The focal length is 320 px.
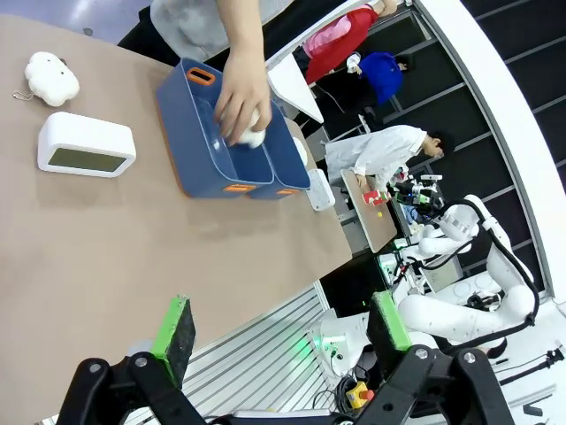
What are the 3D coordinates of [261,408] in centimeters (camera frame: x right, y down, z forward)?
(-5.2, 46.4, 68.4)

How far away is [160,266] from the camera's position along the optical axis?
45.4 centimetres

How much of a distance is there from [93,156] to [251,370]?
23.54 inches

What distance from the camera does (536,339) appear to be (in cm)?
303.0

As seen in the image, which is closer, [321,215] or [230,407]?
[230,407]

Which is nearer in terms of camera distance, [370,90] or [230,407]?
[230,407]

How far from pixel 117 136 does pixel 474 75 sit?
471.9cm

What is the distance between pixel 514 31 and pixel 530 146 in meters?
1.734

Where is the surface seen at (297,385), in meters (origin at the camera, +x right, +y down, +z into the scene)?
(0.043, 0.487, 0.842)

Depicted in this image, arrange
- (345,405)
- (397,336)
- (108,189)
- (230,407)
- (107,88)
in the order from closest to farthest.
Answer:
(397,336) < (108,189) < (107,88) < (230,407) < (345,405)

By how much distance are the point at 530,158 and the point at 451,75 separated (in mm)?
1618

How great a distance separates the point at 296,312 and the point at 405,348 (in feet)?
3.016

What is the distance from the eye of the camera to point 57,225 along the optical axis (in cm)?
33.0

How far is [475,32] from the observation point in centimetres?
348.1

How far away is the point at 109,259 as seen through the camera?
1.254 feet

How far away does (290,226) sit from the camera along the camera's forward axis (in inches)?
34.08

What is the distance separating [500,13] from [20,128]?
540.8cm

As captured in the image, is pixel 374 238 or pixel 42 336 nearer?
pixel 42 336

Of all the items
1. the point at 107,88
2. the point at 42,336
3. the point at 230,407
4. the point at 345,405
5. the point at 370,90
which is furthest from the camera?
the point at 370,90

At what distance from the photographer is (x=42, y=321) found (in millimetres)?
270

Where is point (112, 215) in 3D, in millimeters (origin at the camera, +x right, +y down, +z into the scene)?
(-241, -2, 412)

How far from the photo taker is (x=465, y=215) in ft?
3.295

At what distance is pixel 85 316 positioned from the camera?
32.0 centimetres
